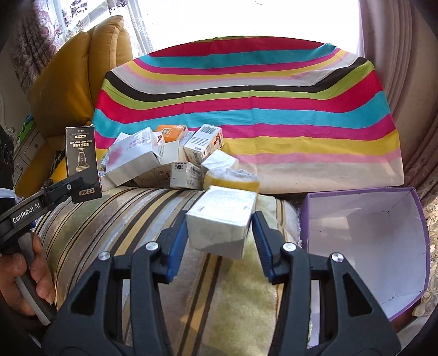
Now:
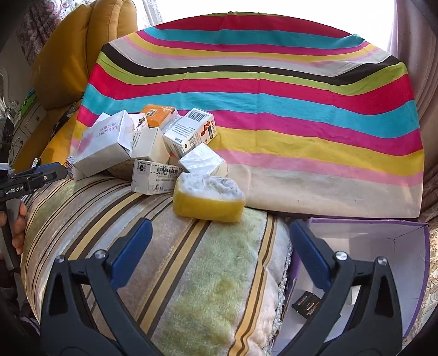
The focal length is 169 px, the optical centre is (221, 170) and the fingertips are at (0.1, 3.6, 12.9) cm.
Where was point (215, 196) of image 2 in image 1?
[238, 179]
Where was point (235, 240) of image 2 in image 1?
[258, 209]
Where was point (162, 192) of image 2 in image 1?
[193, 187]
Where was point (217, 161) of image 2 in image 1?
[232, 161]
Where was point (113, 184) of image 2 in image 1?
[143, 189]
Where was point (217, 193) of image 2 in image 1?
[239, 178]
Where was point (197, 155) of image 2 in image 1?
[215, 158]
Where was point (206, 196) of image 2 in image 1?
[233, 179]
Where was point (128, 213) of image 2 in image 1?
[170, 204]
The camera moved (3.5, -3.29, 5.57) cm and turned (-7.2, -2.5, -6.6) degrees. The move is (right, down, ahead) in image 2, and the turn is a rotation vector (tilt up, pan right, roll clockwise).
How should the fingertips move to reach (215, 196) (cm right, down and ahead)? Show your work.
In image 1: (238, 179)
Lens distortion: small
With the camera's turn undone = (238, 179) rotated by (7.2, 2.5, 6.6) degrees = (246, 160)
Disparity in y = 160 − 196 = -36 px
Pixels from centre = 160 − 170 = -10 px
Depth = (focal length × move down − pixels from centre × move ahead) / disparity = (169 × (-3.29) − (-10) × 5.57) / (-36) = (-556.01 − (-55.7)) / (-36) = -500.31 / (-36) = 13.9 cm
Right of the camera = (x − centre x) × depth / focal length = (215 − 221) × 13.9 / 169 = -0.5 cm
Down from the camera = (y − centre y) × depth / focal length = (196 − 170) × 13.9 / 169 = 2.1 cm
From the fingertips = (right, down, depth) − fingertips = (-0.5, 2.1, 13.9) − (0.1, 3.6, 12.9) = (-0.6, -1.5, 1.0) cm
Would the fingertips close on that exact spot? maybe
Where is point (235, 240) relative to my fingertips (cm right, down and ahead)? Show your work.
In image 1: (258, 209)
Lens distortion: small
With the camera's turn undone = (258, 209) rotated by (7.2, 2.5, 6.6) degrees = (261, 192)
Disparity in y = 192 − 240 = -48 px
Pixels from centre = 192 − 170 = 22 px
Depth = (focal length × move down − pixels from centre × move ahead) / disparity = (169 × (-3.29) − 22 × 5.57) / (-48) = (-556.01 − 122.54) / (-48) = -678.55 / (-48) = 14.1 cm
Right of the camera ≈ 1.3 cm
Down from the camera ≈ 6.2 cm
From the fingertips = (right, down, depth) − fingertips = (1.3, 6.2, 14.1) − (0.1, 3.6, 12.9) = (1.2, 2.6, 1.2) cm
Would the fingertips close on that exact spot? no
